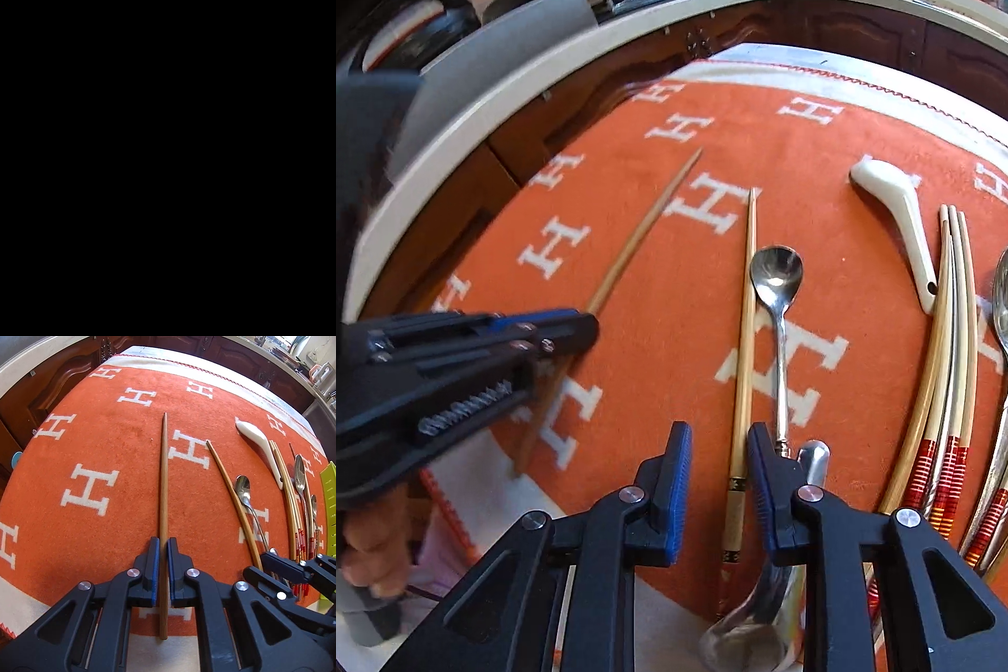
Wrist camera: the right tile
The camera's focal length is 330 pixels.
Tell me the distance from the camera to the spot at pixel (757,527). Measure in cm. Leave out the unit.
11.2
How far do you reckon the pale chopstick near (745,330) is from the spot at pixel (769,143)? Measure in cm. Leave out the unit.
15.8
What depth would a depth sensor at the camera report for the spot at pixel (797,403)? Measure in cm. Leave out the unit.
12.9
between the large steel spoon near (756,625) and the white ceramic spoon near (898,214) which is further from camera
white ceramic spoon
